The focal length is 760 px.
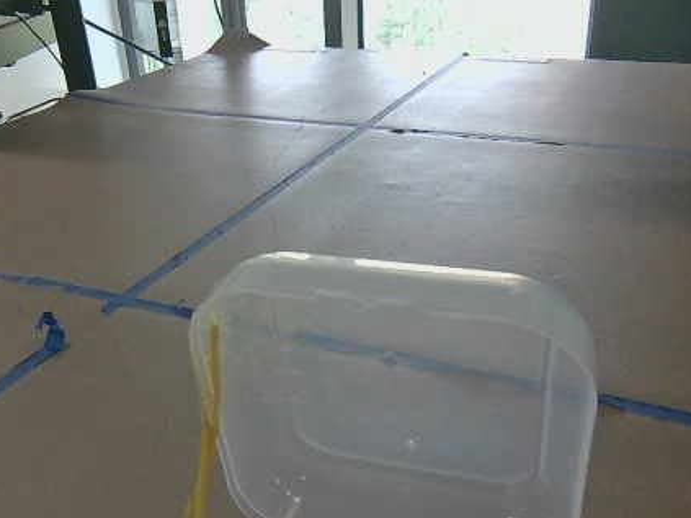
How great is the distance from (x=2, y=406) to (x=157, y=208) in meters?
0.264

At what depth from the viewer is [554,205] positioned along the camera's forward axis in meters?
0.590

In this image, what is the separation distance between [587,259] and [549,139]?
0.270 meters

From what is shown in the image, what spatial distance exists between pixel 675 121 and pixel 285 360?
69.8cm

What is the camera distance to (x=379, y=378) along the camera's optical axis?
21.2 cm

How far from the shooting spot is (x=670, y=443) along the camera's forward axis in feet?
1.095

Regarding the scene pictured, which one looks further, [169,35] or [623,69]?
[169,35]

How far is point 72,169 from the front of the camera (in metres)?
0.712

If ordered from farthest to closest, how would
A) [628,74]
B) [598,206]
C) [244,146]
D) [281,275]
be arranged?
[628,74] > [244,146] > [598,206] > [281,275]

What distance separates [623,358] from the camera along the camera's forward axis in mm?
396

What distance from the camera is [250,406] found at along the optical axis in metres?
0.212

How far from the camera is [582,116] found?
81.1cm

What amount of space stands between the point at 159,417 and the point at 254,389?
17.0cm

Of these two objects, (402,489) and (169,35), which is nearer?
(402,489)

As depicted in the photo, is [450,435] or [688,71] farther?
[688,71]

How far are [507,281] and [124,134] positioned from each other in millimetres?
701

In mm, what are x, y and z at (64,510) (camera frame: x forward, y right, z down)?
(307, -115, 103)

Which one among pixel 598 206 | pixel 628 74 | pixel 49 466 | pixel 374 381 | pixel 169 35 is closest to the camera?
pixel 374 381

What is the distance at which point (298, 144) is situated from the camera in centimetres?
75.6

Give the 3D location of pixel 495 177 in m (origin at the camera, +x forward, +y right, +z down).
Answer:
(0.652, 0.128, -0.070)

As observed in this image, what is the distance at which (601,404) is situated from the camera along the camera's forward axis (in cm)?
36.3

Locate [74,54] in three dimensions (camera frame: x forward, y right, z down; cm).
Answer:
(105.1, -37.5, -28.2)

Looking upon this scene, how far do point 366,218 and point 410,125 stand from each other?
10.22 inches
